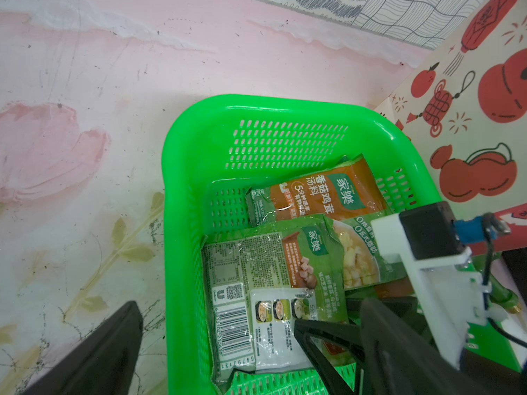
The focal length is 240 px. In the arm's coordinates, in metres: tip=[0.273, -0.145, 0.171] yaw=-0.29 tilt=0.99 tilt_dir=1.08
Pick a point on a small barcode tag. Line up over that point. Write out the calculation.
Small barcode tag: pixel (233, 336)
Going straight down, the gripper lands at: (207, 314)
Offset right in the image ≈ 0.024 m
Offset up in the image ≈ -0.016 m
Image right, in the arm's axes = (cos(yaw), sin(yaw)) = (cos(-0.29), sin(-0.29)) = (0.958, -0.286)
Image up, in the arm's axes = (-sin(yaw), cos(yaw)) = (0.286, 0.958)
Move = offset right × image right + offset up × image up = 0.024 × (0.958, -0.286) + (-0.016) × (0.286, 0.958) = (0.018, -0.022) m
Target = tip + move = (0.273, -0.145) + (0.018, -0.022) = (0.291, -0.167) m
Distance to move = √(0.018² + (-0.022)²) = 0.028 m
Lined up to begin with (within 0.02 m)? 0.028 ≥ 0.02, so no
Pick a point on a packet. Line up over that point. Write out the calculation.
Packet: pixel (273, 267)
Going straight down, the gripper lands at: (207, 314)
Offset right in the image ≈ 0.058 m
Offset up in the image ≈ 0.038 m
Image right, in the arm's axes = (cos(yaw), sin(yaw)) = (cos(-0.29), sin(-0.29)) = (0.958, -0.286)
Image up, in the arm's axes = (-sin(yaw), cos(yaw)) = (0.286, 0.958)
Move = offset right × image right + offset up × image up = 0.058 × (0.958, -0.286) + 0.038 × (0.286, 0.958) = (0.066, 0.020) m
Target = tip + move = (0.273, -0.145) + (0.066, 0.020) = (0.339, -0.125) m
Distance to move = √(0.066² + 0.020²) = 0.069 m
Lined up to begin with (within 0.02 m)? 0.069 ≥ 0.02, so no
